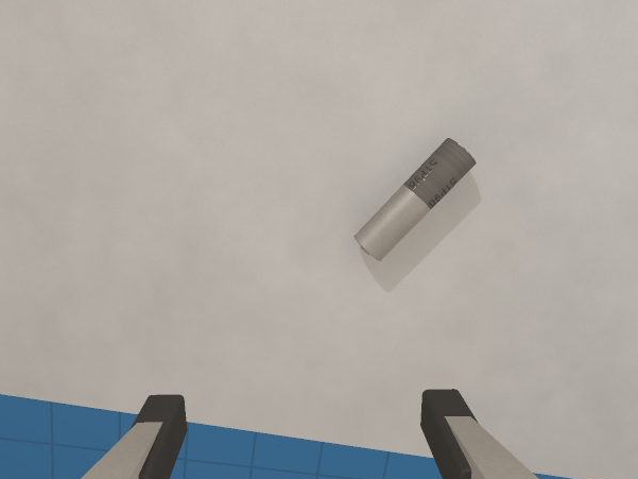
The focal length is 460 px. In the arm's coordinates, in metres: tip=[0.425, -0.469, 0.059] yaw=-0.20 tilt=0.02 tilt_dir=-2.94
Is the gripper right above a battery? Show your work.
Battery: pixel (415, 199)
Where the gripper would land: (304, 269)
Offset right in the image ≈ 0.053 m
Offset up in the image ≈ 0.039 m
Image right, in the arm's axes = (cos(yaw), sin(yaw)) = (cos(-0.20), sin(-0.20)) = (0.980, -0.199)
Image up, in the arm's axes = (-sin(yaw), cos(yaw)) = (0.199, 0.980)
Move = offset right * image right + offset up * image up = 0.053 * (0.980, -0.199) + 0.039 * (0.199, 0.980) = (0.060, 0.028) m
New position = tip + move = (0.425, -0.469) + (0.060, 0.028) = (0.485, -0.441) m
Distance to move = sqrt(0.060^2 + 0.028^2) = 0.066 m
Lined up (within 0.02 m)? 0.066 >= 0.02, so no
